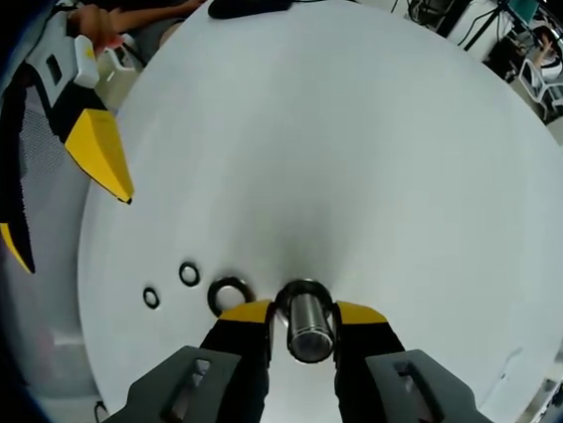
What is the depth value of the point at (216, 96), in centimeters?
15.7
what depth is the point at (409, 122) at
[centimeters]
14.3
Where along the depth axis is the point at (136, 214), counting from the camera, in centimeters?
14.8
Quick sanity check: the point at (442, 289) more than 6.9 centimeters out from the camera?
yes
